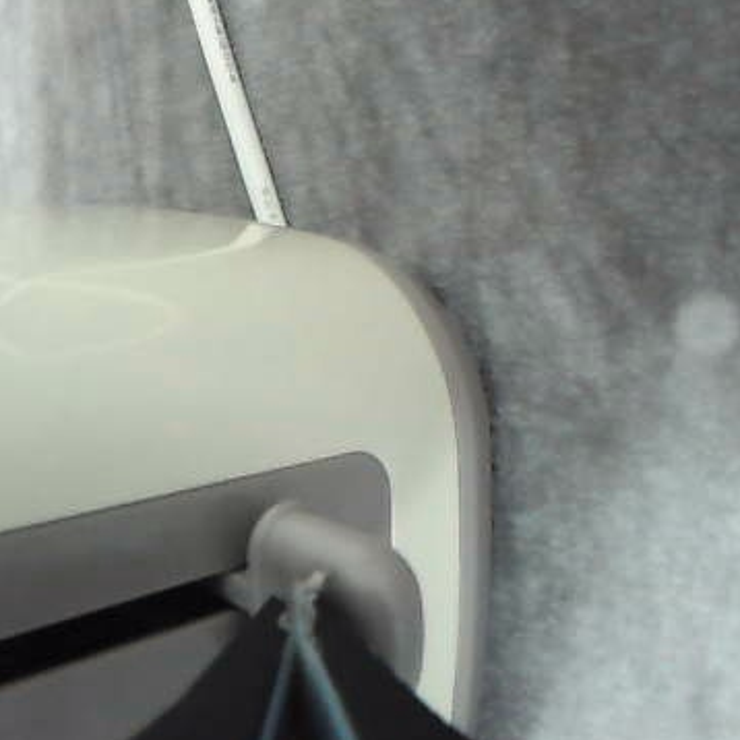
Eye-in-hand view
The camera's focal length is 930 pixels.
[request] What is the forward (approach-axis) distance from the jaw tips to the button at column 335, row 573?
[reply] 0.013 m
